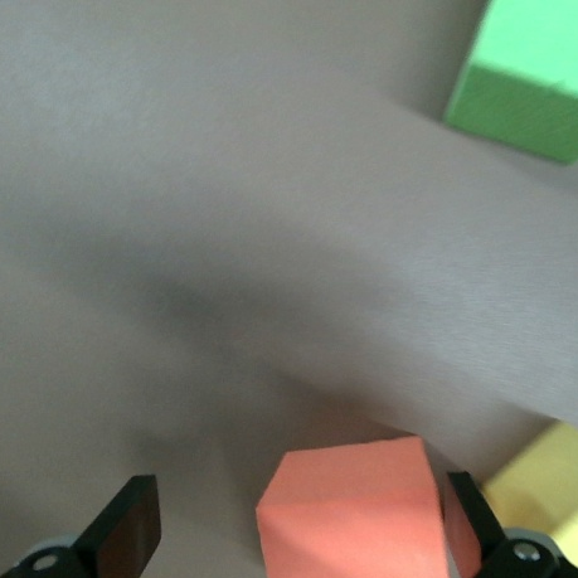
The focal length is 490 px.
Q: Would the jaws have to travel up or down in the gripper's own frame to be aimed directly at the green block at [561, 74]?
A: It's up.
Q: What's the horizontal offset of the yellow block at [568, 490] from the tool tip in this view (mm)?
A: That's 90 mm right.
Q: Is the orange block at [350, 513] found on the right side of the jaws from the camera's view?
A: yes
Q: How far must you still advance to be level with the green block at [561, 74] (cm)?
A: 0.6 cm more.
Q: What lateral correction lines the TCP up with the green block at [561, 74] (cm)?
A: It comes to 8.3 cm right.
